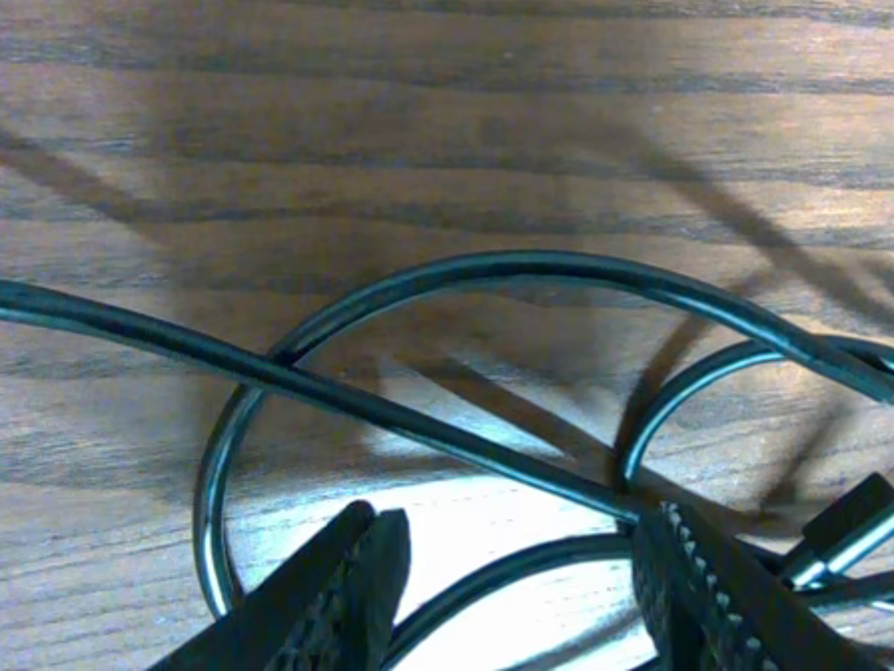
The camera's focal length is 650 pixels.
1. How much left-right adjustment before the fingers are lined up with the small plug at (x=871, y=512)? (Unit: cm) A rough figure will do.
right by 6
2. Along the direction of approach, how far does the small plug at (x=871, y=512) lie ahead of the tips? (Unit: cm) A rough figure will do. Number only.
2
